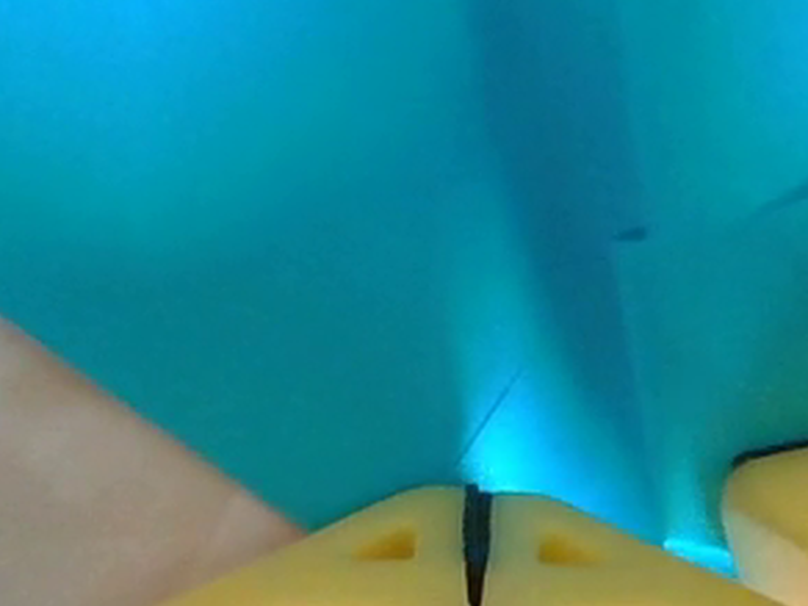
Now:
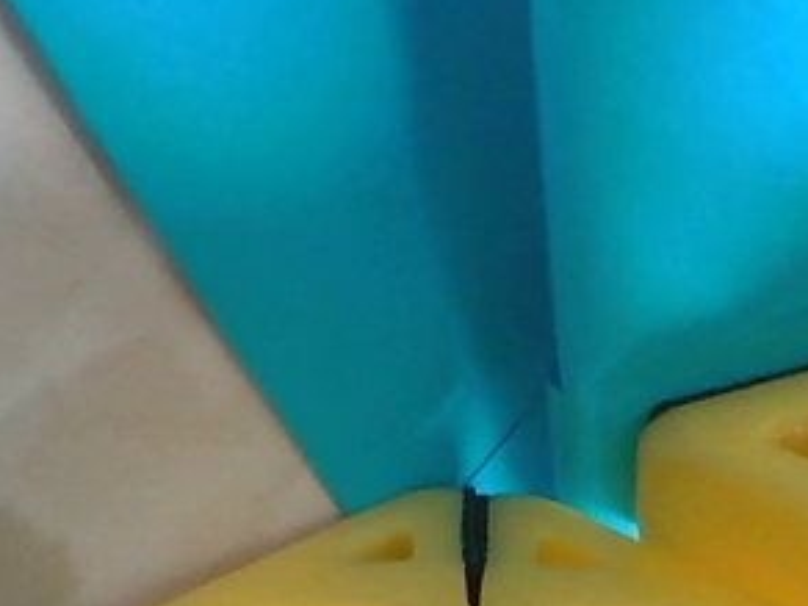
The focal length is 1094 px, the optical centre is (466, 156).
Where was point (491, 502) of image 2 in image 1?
on the gripper
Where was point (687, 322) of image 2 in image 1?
moved
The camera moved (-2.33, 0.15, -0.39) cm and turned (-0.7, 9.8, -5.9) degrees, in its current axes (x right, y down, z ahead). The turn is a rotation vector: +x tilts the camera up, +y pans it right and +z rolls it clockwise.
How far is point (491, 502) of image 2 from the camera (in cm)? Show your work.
Match in image 1: it moves with the camera, so can't triangulate
Estimated depth ≈ 8.8 cm
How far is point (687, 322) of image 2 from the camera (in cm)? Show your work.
Match in image 1: it moved, so can't triangulate
Estimated depth ≈ 7.3 cm
